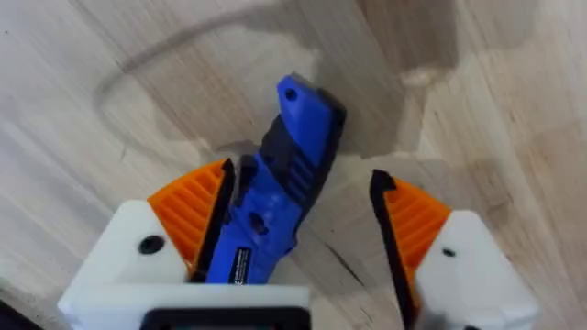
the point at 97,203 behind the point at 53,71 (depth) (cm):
4
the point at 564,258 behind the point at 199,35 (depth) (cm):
7
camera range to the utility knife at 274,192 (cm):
20
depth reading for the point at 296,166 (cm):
19
